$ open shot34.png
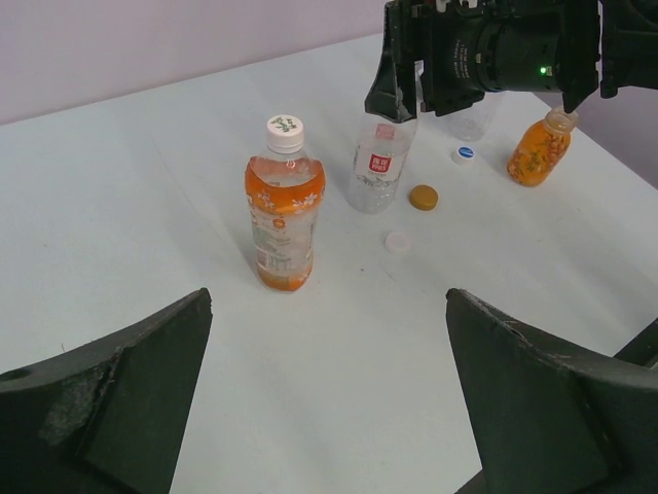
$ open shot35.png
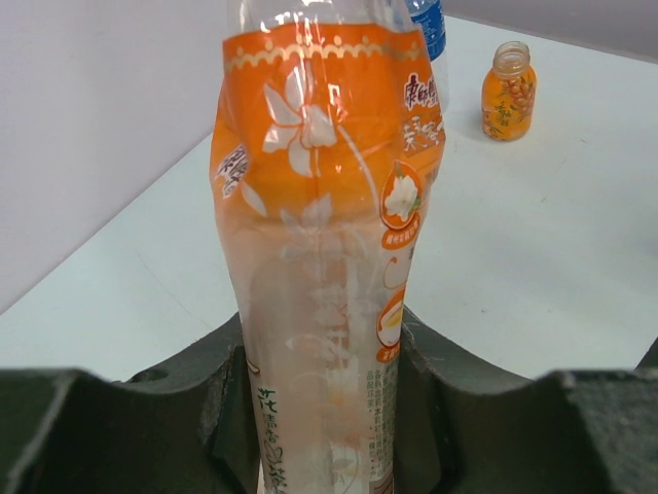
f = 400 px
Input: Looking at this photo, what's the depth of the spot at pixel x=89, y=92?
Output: 57.9 centimetres
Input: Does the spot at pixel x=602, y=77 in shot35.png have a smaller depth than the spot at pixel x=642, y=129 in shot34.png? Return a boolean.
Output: True
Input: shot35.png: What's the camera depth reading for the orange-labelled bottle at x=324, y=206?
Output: 7.5 centimetres
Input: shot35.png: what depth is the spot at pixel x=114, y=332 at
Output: 56.3 centimetres
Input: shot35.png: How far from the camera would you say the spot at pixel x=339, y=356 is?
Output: 9.0 centimetres
